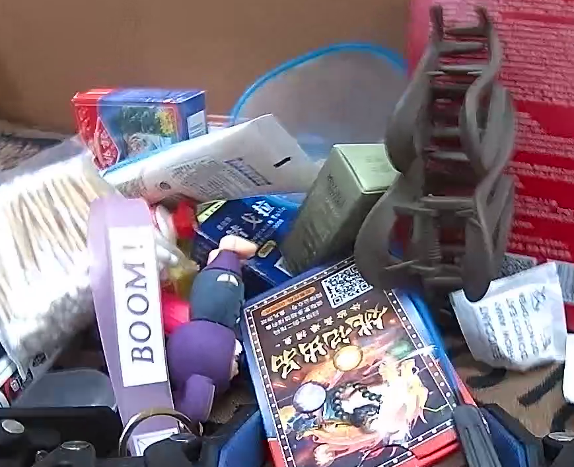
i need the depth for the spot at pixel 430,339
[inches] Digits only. 5.5
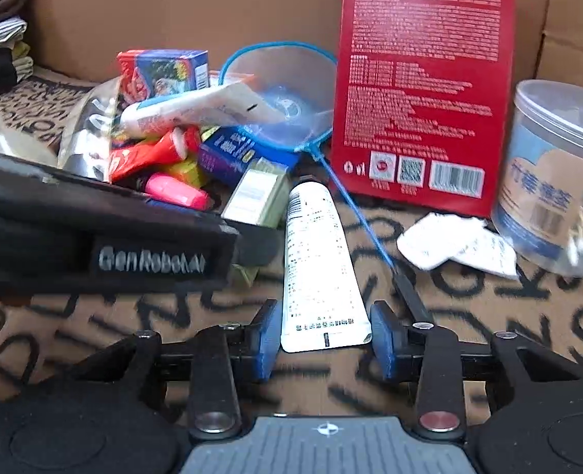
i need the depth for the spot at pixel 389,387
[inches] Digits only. 5.4
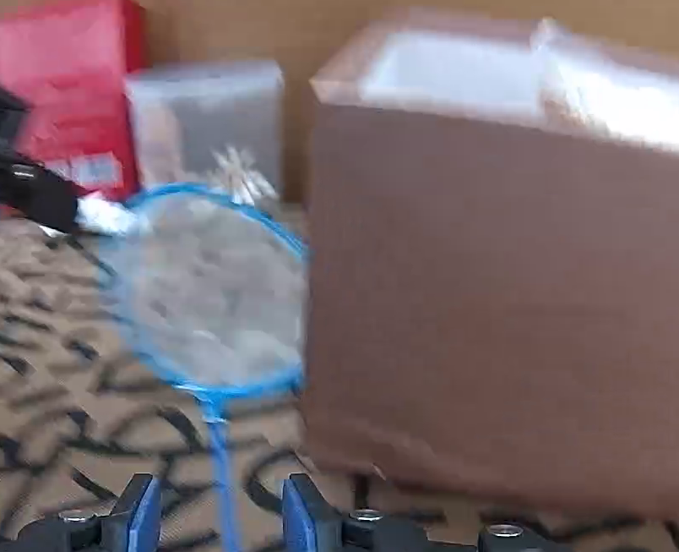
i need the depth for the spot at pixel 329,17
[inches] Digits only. 14.8
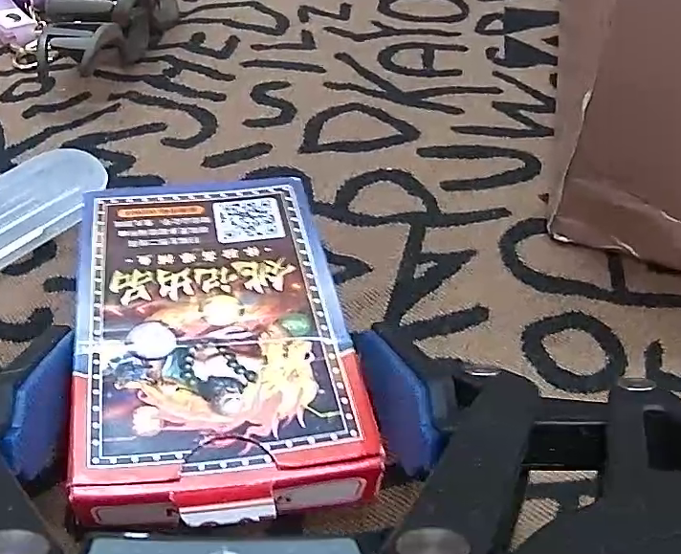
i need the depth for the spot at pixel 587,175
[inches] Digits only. 7.5
